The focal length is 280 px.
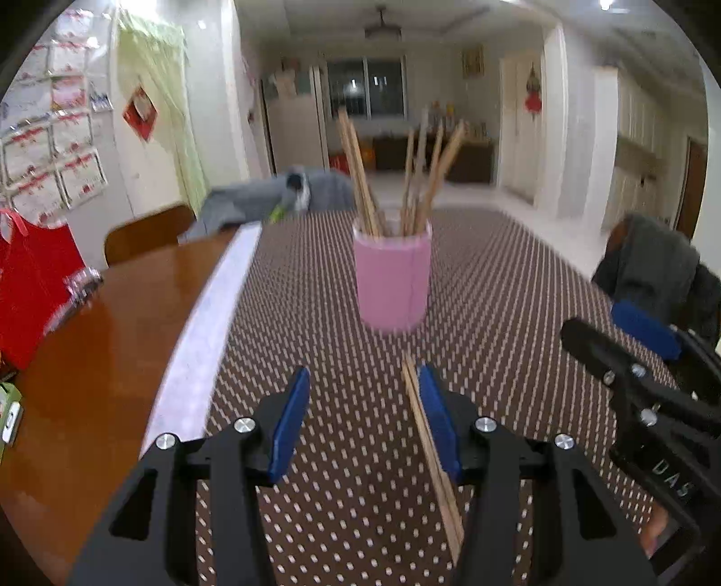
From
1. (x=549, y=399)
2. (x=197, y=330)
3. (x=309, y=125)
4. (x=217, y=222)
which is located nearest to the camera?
(x=549, y=399)

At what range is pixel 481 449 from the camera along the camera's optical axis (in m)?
0.067

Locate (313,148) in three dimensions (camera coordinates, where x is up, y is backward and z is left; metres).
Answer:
(2.072, -3.321, 0.673)

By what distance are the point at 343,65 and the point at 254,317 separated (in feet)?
15.624

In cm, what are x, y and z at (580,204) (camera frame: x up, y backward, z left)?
(118.3, -245.9, -266.3)

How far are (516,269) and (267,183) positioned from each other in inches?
26.80

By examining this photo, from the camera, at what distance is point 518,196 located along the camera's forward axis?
10.349ft

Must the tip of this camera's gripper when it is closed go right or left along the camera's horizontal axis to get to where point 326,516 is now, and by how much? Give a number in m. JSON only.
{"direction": "left", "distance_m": 0.027}

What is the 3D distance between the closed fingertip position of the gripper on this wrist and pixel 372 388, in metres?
0.138

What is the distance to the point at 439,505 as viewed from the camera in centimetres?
16.3

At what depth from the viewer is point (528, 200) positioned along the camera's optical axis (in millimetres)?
3004

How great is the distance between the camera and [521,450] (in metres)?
0.064

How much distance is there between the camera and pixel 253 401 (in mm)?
250

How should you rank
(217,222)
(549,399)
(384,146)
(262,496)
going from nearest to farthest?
(262,496) < (549,399) < (217,222) < (384,146)

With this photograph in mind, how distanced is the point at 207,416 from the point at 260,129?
3.272m

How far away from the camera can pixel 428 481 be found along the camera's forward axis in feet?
0.592

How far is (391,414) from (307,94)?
3.926 metres

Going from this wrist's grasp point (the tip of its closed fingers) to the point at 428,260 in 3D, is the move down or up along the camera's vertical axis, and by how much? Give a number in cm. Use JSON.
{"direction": "up", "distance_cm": 7.7}

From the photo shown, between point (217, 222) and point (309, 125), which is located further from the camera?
point (309, 125)

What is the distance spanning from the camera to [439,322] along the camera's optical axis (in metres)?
0.325

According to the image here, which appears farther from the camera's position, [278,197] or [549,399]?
[278,197]

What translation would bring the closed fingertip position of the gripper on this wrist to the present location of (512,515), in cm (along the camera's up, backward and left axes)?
(-1.3, 9.0, -3.3)

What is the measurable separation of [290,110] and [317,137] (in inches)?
21.61

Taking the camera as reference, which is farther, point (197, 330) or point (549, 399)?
point (197, 330)

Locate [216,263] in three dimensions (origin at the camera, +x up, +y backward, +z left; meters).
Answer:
(0.076, -0.497, 0.292)

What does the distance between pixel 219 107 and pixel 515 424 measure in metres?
2.561

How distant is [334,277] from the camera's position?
0.416 metres
